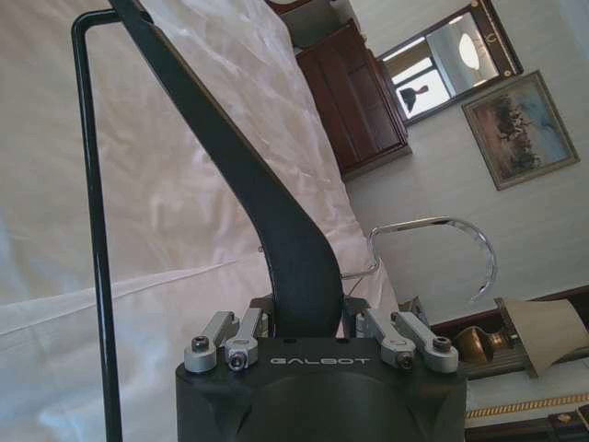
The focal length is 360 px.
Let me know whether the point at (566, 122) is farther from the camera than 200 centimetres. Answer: yes
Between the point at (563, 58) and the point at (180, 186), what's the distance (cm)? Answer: 348.8 centimetres
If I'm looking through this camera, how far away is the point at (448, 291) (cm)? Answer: 328.7 centimetres
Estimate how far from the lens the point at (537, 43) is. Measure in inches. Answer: 113.8 inches
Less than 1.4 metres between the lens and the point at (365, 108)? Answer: no
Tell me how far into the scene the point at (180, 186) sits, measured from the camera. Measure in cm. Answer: 57.4 centimetres
